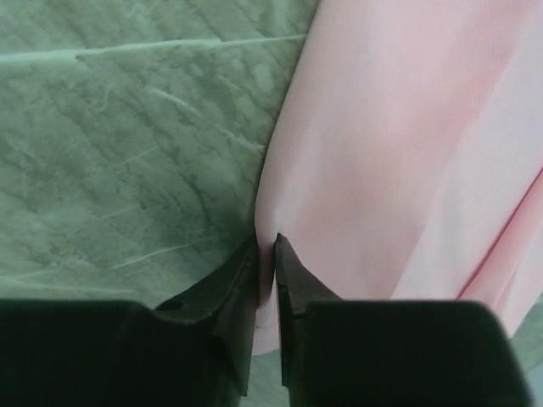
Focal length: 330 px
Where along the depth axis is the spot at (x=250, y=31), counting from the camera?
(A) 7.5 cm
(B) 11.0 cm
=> (B)
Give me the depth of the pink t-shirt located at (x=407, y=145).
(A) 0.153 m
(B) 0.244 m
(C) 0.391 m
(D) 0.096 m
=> (A)
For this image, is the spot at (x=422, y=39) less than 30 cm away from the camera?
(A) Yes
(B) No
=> (A)
